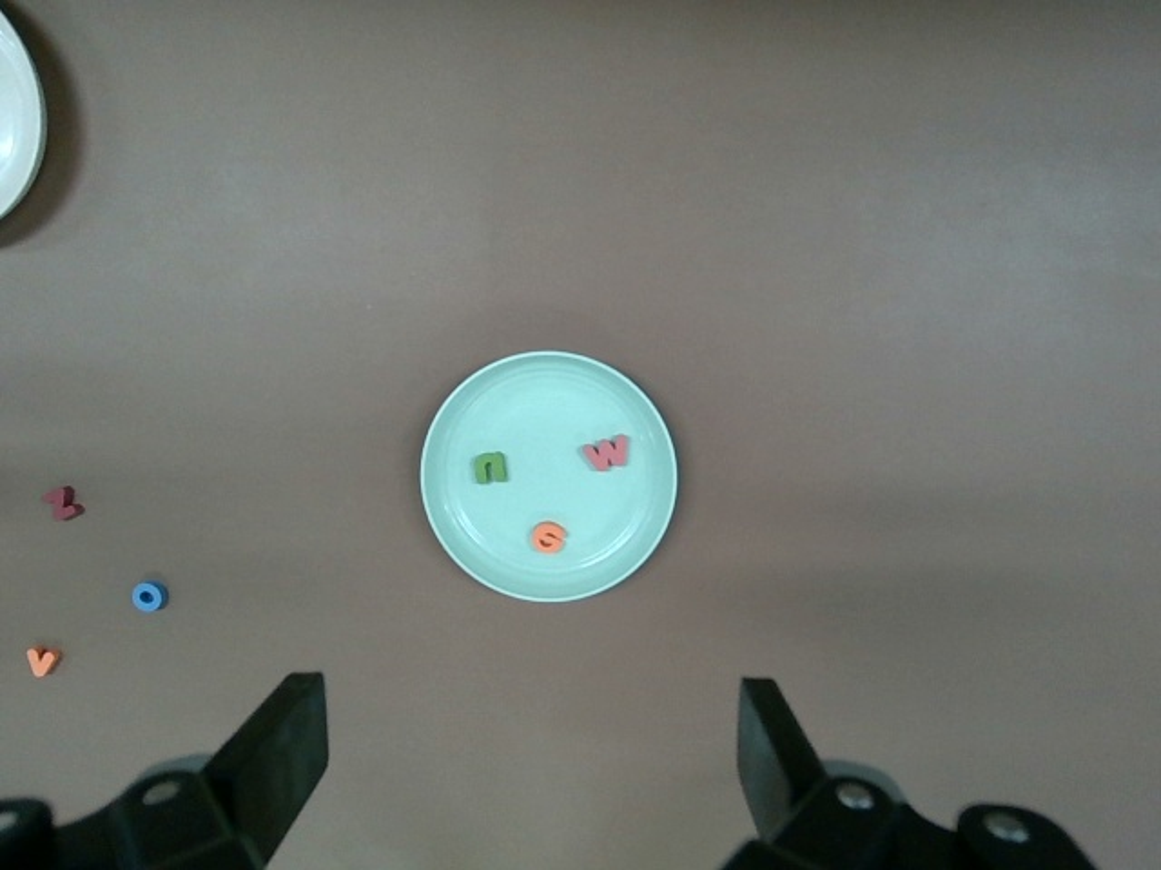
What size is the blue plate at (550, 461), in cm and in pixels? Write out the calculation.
Real size ≈ 19.8 cm
Edges: (421, 476), (675, 476)
Apparent size = 675 − 421 = 254 px
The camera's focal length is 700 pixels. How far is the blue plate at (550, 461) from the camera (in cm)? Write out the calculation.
Distance from the camera = focal length × real size / apparent size = 700 × 19.8 / 254 = 54.6 cm
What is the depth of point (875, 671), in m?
0.59
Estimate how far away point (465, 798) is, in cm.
61.2
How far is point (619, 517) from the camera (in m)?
0.57
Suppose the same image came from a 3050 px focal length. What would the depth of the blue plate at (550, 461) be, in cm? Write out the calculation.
Distance from the camera = focal length × real size / apparent size = 3050 × 19.8 / 254 = 237.8 cm
